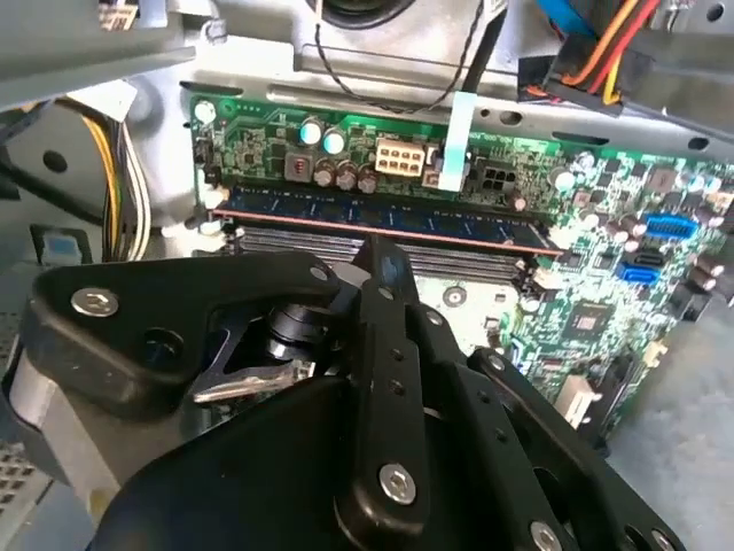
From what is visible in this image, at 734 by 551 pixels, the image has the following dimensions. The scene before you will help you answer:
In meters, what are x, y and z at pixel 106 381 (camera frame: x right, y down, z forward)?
(-0.037, 0.015, 0.064)

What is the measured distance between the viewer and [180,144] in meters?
0.197

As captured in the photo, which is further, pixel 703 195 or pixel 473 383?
pixel 703 195

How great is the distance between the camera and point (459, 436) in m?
0.082

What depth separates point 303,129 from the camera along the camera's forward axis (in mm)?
176

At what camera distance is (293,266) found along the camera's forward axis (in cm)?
10.7

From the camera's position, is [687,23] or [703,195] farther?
[703,195]

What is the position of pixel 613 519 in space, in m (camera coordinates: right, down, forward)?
(0.042, 0.042, 0.077)

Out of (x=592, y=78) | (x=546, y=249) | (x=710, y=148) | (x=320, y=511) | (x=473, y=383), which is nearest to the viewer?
(x=320, y=511)

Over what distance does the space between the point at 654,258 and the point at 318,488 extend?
0.664 ft

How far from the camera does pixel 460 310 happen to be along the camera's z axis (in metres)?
0.229

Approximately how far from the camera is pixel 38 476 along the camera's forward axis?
131 millimetres

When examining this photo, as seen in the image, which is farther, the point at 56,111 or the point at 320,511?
the point at 56,111

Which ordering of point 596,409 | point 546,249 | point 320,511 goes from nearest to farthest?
point 320,511 < point 546,249 < point 596,409

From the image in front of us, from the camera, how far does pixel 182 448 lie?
6.2cm

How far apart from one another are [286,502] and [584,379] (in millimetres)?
232

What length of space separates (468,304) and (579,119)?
0.319ft

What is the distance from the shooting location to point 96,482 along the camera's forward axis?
6.0 cm

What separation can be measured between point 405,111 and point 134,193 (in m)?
0.124

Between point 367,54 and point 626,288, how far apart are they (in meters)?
0.166

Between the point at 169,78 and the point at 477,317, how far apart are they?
0.178 metres

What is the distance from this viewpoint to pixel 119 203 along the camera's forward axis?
19.8 centimetres

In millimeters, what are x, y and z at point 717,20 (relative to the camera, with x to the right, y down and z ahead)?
(138, -100, 177)
